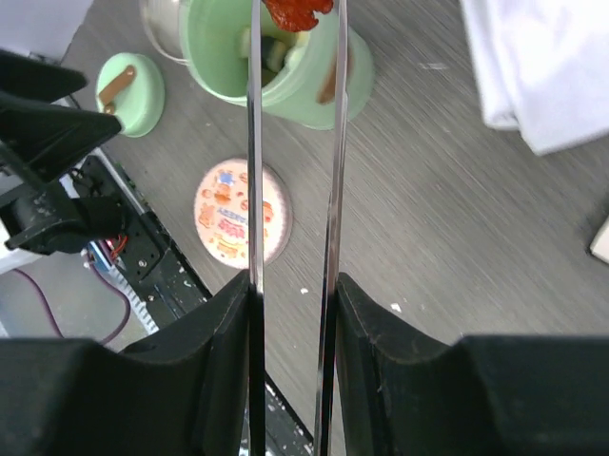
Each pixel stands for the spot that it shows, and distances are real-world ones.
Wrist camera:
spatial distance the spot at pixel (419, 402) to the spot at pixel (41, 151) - 32.8 cm.
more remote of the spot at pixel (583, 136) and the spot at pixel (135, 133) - The spot at pixel (135, 133).
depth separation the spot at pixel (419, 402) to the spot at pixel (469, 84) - 28.7 cm.
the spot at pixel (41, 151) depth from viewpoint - 28.4 cm.
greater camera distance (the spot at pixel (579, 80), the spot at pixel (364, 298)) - The spot at pixel (579, 80).
